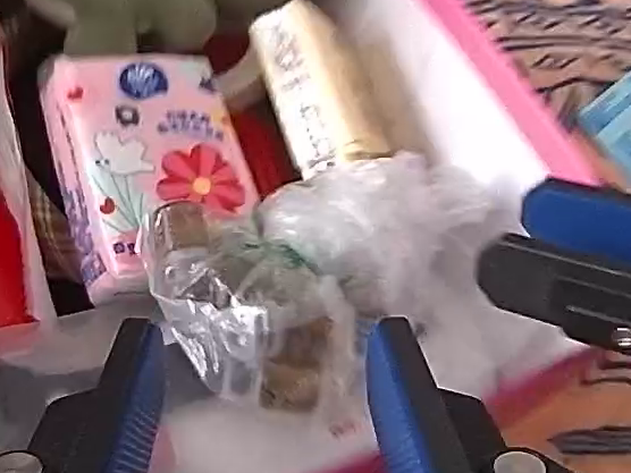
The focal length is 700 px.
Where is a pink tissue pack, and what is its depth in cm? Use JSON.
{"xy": [140, 132], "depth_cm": 20.5}
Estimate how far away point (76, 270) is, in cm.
21.7
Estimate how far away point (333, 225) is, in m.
0.177
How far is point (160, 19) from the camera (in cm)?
23.8
